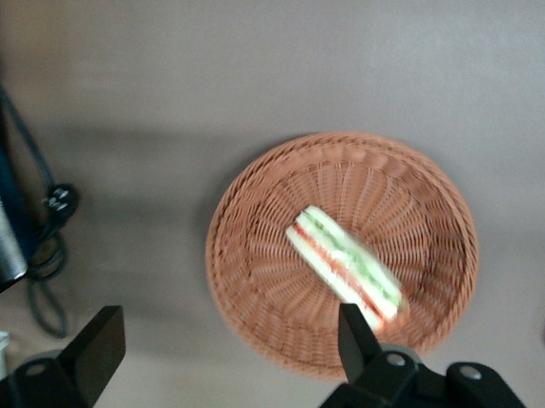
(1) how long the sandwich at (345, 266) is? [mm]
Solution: 144 millimetres
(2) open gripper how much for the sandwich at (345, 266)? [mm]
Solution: 50 millimetres
